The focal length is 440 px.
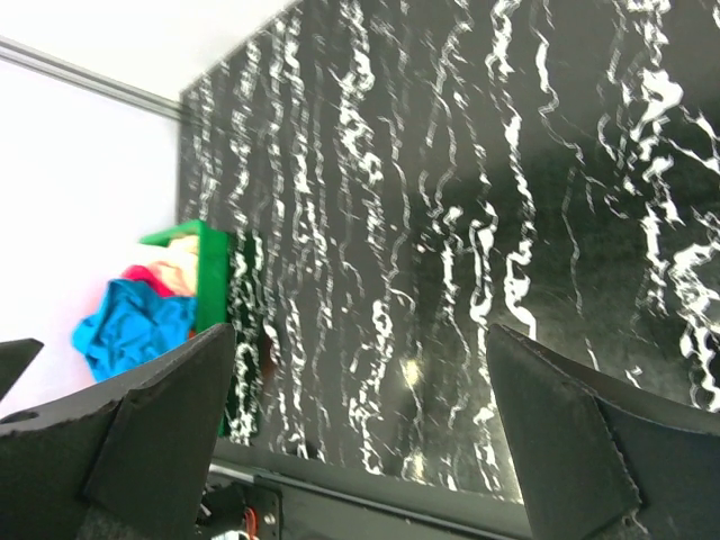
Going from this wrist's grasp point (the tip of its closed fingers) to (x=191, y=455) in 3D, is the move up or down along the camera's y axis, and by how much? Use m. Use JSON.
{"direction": "down", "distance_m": 0.026}

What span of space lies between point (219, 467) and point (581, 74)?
745 mm

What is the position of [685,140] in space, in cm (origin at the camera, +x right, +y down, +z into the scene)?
(25.4, -10.7, 34.4)

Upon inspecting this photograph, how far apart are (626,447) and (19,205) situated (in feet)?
3.113

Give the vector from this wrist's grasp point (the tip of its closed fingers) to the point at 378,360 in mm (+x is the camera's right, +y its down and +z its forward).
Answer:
(19, 83, 380)

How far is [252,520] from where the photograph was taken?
63.8 cm

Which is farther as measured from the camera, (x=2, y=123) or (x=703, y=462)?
(x=2, y=123)

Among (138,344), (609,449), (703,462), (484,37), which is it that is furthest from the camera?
(138,344)

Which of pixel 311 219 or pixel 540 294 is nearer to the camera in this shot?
pixel 540 294

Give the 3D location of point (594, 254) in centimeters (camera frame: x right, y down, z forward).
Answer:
(20.0, -1.8, 38.1)

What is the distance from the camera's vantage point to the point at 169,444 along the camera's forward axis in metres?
0.098

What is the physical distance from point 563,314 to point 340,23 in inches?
20.01

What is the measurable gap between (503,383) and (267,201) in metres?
0.626

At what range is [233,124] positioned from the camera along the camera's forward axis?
79.6 cm

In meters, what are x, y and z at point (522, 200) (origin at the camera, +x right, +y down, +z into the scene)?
(0.154, -0.072, 0.428)

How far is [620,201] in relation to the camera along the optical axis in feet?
1.217

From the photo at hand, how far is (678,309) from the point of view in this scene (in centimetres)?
33.8

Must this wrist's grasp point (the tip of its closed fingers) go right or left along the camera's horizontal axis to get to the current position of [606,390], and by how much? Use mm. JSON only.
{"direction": "right", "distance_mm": 50}

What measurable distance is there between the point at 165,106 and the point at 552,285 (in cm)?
91.0

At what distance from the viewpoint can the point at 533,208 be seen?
420 mm

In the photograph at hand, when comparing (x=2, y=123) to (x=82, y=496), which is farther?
(x=2, y=123)

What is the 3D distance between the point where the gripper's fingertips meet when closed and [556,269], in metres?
0.309

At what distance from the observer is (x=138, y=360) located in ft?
2.266

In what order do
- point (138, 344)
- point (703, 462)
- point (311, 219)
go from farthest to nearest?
point (138, 344)
point (311, 219)
point (703, 462)

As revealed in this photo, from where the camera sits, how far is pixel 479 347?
44.5 cm

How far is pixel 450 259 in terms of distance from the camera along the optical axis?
18.71 inches

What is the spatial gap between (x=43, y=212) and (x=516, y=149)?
2.635ft
